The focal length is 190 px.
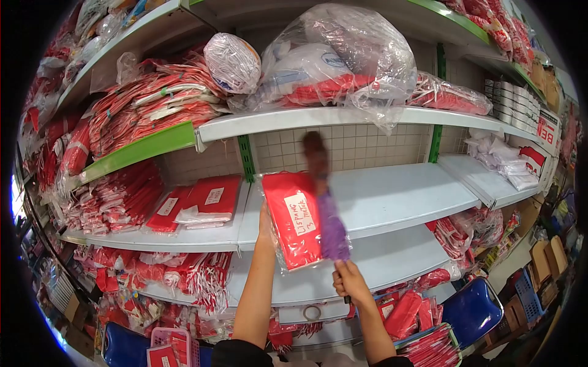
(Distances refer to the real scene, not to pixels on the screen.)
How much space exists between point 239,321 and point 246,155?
564 millimetres

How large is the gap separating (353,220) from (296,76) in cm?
39.3

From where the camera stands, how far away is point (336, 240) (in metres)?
0.406

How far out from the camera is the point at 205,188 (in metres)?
0.624

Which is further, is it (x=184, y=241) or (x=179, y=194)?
(x=179, y=194)

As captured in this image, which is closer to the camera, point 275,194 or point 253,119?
point 253,119

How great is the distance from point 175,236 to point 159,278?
42.0 cm

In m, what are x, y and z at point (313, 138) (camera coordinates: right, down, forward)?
(0.032, -0.127, 0.502)

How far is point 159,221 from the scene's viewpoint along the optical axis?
19.98 inches

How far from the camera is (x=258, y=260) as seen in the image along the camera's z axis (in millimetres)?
389

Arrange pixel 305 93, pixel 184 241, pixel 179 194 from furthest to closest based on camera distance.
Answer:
pixel 179 194 > pixel 184 241 > pixel 305 93

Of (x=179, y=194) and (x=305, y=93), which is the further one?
(x=179, y=194)

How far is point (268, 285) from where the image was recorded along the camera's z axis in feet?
1.202

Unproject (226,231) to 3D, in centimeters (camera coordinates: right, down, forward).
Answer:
(-21.4, 13.3, 49.8)

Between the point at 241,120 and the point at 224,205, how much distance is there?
31.7 cm

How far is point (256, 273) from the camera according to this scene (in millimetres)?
366

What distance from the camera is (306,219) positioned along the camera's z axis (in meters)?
0.472

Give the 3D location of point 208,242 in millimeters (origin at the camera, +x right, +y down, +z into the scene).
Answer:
(-261, 160, 464)

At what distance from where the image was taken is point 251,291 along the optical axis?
335 mm

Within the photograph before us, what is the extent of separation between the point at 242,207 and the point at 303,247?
0.267 metres

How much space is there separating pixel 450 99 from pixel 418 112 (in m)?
0.163

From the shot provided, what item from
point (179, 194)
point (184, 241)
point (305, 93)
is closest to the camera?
point (305, 93)

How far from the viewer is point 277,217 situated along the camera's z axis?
0.447 meters
